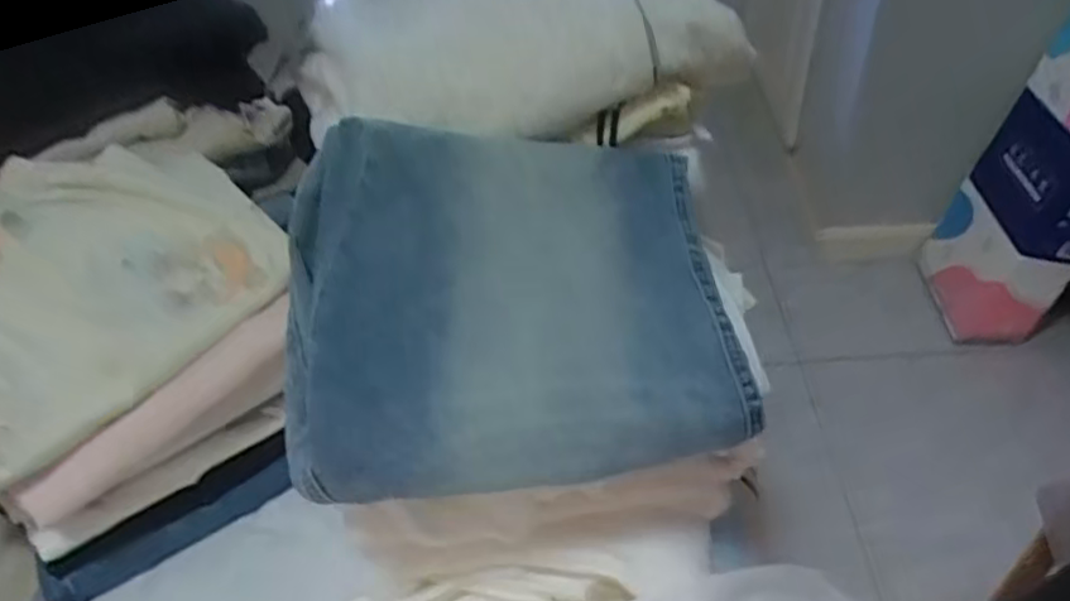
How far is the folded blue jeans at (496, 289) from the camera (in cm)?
49.9
